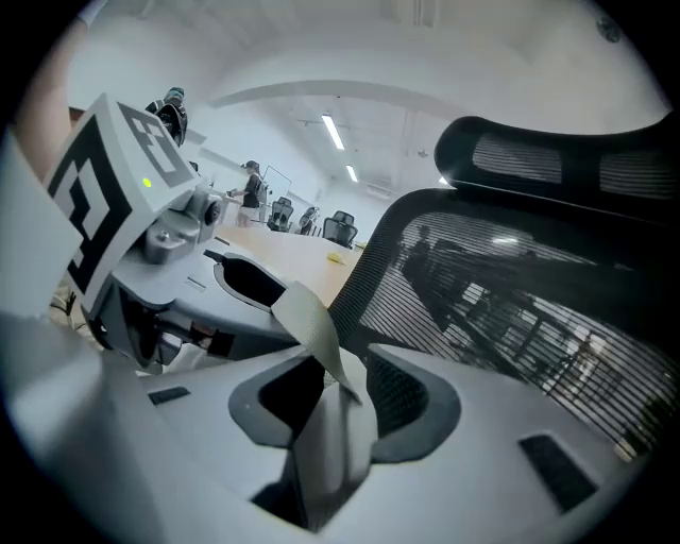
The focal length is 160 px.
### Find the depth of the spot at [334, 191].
around 16.7 ft

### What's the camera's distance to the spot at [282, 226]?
around 12.5 ft

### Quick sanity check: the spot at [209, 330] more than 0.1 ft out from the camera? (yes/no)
yes

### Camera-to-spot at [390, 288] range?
around 0.7 ft

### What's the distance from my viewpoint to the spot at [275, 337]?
around 0.3 ft

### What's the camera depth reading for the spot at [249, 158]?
around 9.1 ft

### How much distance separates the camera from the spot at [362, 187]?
around 16.2 ft

